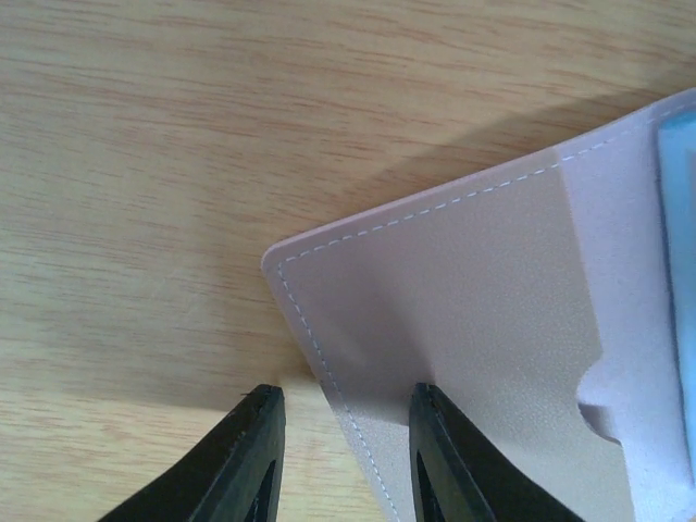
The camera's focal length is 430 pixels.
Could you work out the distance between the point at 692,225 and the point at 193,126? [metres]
0.095 metres.
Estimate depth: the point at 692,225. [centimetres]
7.9 centimetres.
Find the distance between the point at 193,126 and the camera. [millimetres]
78 millimetres.
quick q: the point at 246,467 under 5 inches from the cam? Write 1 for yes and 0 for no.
1
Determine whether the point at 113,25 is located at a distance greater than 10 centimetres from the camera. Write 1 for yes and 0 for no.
0
